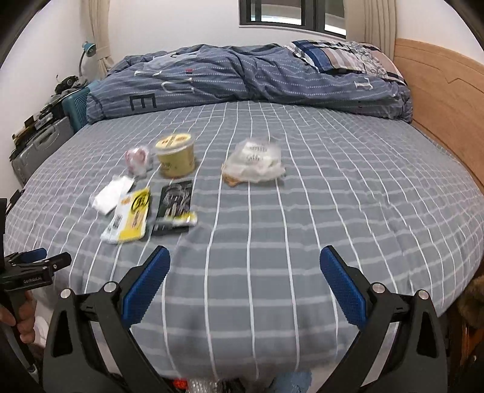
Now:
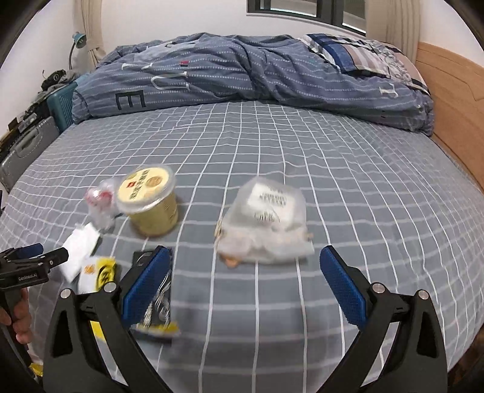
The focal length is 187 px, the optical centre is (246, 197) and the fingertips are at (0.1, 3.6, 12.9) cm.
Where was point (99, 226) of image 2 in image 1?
[135, 173]
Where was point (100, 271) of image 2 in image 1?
[135, 199]
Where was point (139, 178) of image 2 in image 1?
[170, 138]
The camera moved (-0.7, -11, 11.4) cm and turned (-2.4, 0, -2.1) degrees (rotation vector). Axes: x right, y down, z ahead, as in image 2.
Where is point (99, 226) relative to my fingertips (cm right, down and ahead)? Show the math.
Same point in image 1: (135, 173)
Lens distortion: too large to triangulate
Depth by eye: about 21.6 cm
Right of the camera: about -22.3 cm
Down from the camera: about 4.4 cm
From the fingertips = (right, down, depth) - fingertips = (-22.3, 4.4, 21.6) - (0.1, 3.6, 12.9) = (-22.4, 0.8, 8.7) cm
Is that point where the fingertips would close? no
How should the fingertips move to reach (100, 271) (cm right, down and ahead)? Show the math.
Same point in image 1: (135, 199)
Lens distortion: too large to triangulate
Depth by eye: about 16.9 cm
Right of the camera: about -18.6 cm
Down from the camera: about 9.5 cm
From the fingertips = (right, down, depth) - fingertips = (-18.6, 9.5, 16.9) - (0.1, 3.6, 12.9) = (-18.7, 5.9, 4.0) cm
Is that point where the fingertips would close? no
